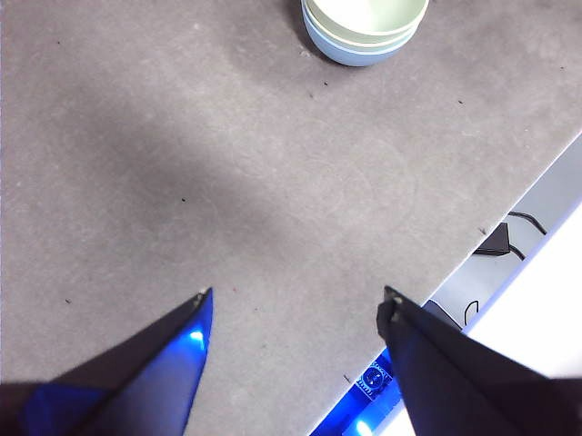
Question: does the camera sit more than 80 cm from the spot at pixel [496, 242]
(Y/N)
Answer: Y

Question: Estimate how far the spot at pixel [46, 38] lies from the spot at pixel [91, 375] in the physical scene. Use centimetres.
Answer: approx 52.8 cm

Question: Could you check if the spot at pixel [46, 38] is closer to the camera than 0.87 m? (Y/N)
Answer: Y

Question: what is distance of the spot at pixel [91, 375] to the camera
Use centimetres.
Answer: Roughly 8.0 cm.

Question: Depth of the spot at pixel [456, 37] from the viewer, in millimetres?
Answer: Roughly 540 mm from the viewpoint.

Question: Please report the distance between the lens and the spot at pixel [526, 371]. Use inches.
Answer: Maybe 3.2 in.

